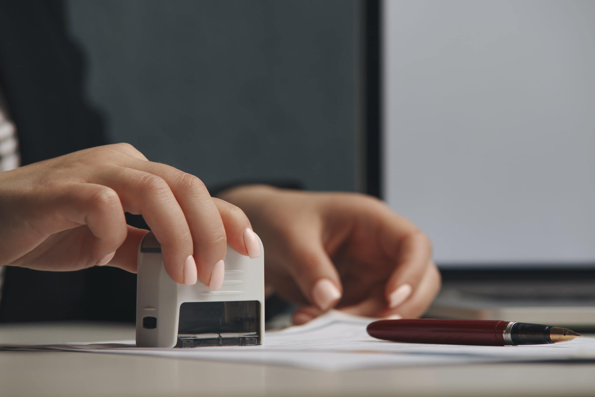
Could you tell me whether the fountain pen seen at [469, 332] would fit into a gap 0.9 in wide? Yes
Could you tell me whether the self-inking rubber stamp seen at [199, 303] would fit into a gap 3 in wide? Yes
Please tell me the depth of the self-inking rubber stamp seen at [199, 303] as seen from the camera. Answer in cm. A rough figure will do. About 36 cm
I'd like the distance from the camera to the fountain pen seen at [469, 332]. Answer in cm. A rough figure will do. About 36 cm
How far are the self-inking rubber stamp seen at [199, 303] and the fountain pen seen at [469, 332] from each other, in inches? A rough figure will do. About 5 in
